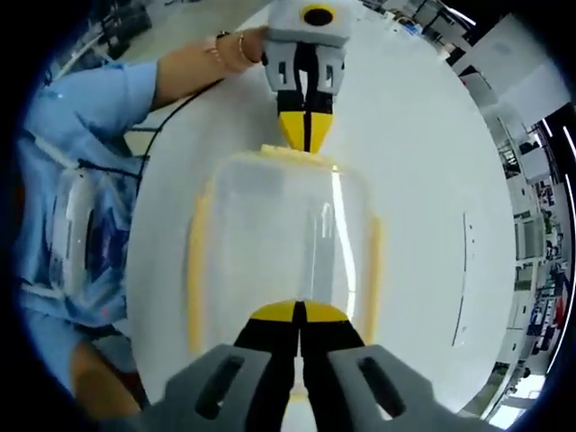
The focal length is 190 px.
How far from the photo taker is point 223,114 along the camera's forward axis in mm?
222

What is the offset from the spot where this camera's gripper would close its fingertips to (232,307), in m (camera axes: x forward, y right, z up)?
(0.053, -0.083, -0.041)

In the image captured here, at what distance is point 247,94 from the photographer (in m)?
0.237

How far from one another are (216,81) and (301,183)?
231mm

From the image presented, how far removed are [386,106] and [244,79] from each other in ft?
0.882

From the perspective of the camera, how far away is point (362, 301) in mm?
213

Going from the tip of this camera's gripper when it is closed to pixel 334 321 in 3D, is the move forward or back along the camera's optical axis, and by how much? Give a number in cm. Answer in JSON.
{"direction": "back", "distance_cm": 4.6}

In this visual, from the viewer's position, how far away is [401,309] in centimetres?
22.2

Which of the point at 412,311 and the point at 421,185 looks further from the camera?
the point at 421,185

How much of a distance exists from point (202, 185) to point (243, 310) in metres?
0.148

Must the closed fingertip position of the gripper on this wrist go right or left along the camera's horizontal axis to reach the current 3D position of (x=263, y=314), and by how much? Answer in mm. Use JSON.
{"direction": "left", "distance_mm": 29}

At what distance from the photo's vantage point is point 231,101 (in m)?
0.229

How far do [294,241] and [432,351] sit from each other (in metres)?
0.339

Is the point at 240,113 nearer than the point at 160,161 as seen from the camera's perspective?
No

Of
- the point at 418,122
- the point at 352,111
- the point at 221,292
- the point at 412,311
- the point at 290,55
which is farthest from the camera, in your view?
the point at 418,122

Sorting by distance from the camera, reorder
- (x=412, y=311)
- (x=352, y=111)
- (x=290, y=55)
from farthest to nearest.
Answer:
(x=352, y=111) > (x=412, y=311) > (x=290, y=55)

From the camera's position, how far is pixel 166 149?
197 mm

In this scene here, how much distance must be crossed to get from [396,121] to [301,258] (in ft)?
1.012

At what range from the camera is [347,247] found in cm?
22.2

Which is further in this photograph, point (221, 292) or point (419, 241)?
point (419, 241)

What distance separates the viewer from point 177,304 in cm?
16.7

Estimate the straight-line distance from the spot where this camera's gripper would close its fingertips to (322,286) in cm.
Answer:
8.3

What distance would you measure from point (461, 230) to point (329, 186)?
1.009 feet

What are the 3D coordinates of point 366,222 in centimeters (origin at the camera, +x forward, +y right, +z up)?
(23.4, 8.8, -0.5)

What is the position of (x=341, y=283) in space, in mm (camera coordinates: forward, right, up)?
(212, 51, -76)

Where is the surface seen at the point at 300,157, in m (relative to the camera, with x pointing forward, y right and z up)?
(0.149, 0.001, 0.049)

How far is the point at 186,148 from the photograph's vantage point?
0.203 meters
